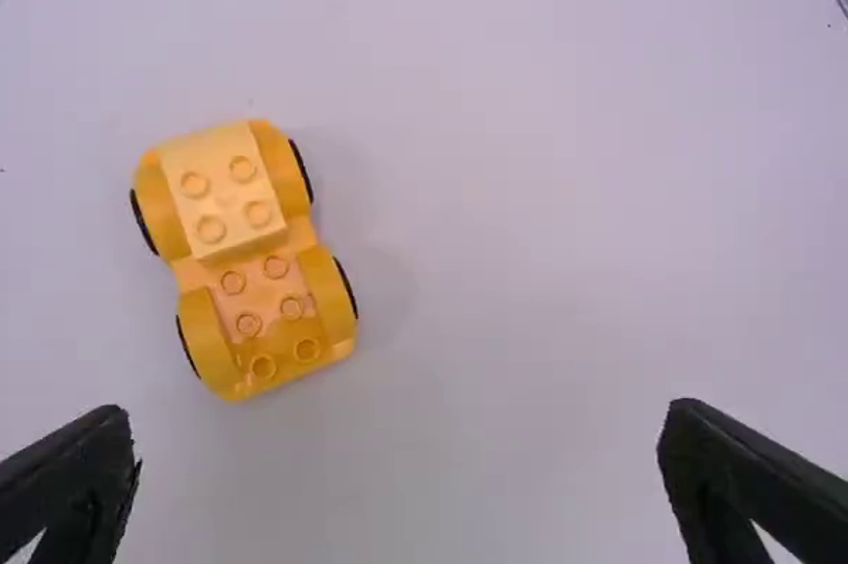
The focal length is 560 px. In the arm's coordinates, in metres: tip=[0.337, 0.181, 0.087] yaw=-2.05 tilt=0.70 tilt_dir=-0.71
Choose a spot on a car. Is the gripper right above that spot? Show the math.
Car: at (221, 194)
Spot straight below the gripper: (339, 391)
Offset right in the picture ≈ -0.043 m
Offset up in the picture ≈ 0.066 m
Picture right, in the arm's axes = (cos(yaw), sin(yaw)) = (cos(-2.05), sin(-2.05)) = (-0.461, -0.887)
Picture up, in the arm's axes = (-sin(yaw), cos(yaw)) = (0.887, -0.461)
Move = offset right × picture right + offset up × picture up = -0.043 × (-0.461, -0.887) + 0.066 × (0.887, -0.461) = (0.078, 0.008) m
Goal = tip + move = (0.337, 0.181) + (0.078, 0.008) = (0.415, 0.189) m
Length of the move = √(0.078² + 0.008²) = 0.078 m
Lined up (within 0.02 m)? 0.078 ≥ 0.02, so no
